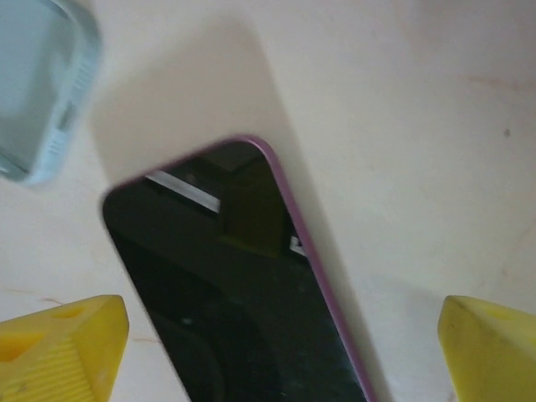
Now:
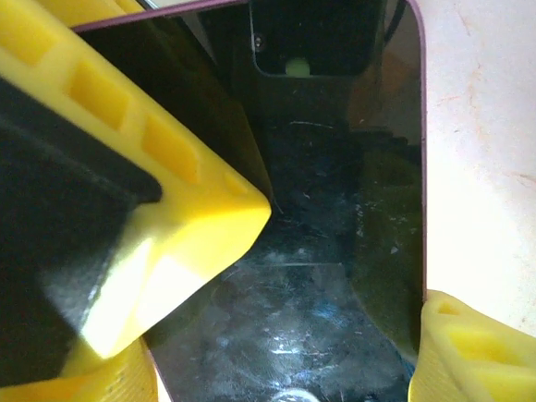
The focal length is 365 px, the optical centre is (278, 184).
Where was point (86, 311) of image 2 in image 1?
out of view
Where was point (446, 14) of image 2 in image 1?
out of view
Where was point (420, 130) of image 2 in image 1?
moved
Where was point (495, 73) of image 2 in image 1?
out of view
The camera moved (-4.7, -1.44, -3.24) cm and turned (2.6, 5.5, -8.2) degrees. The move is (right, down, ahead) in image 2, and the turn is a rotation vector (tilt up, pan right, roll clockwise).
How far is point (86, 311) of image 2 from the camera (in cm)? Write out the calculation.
Match in image 1: out of view, so can't triangulate
Depth by eye: about 4.5 cm
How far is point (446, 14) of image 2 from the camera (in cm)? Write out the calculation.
Match in image 1: out of view, so can't triangulate
Depth by eye: about 13.7 cm
